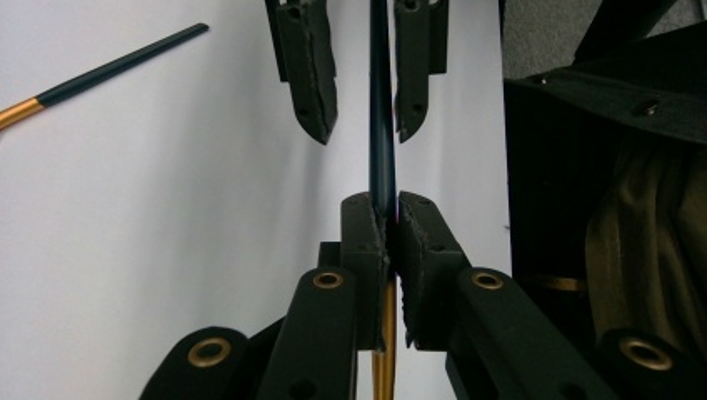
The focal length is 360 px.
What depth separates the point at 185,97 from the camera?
0.220 metres

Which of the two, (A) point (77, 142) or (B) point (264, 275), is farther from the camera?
(A) point (77, 142)

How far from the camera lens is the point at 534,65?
36.97 inches

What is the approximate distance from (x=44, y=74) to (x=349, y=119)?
19.5 centimetres

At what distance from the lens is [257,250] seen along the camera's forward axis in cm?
19.5

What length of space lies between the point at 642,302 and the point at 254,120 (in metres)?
0.286

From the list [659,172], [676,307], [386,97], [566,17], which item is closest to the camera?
[386,97]

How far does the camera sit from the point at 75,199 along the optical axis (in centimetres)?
20.4

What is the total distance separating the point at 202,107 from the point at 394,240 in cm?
17.5

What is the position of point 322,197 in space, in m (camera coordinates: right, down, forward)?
(-0.016, -0.001, 0.202)

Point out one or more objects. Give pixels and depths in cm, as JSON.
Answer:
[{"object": "thin dark stick", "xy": [382, 125], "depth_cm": 9.3}]

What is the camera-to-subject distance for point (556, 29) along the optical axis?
0.974 m

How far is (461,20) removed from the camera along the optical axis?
0.762 feet

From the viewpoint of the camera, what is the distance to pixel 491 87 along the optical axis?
0.720ft

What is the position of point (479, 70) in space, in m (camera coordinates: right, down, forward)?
(0.079, -0.080, 0.223)

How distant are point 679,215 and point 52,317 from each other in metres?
0.386

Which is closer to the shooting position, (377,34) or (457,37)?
(377,34)

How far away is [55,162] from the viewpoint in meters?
0.210
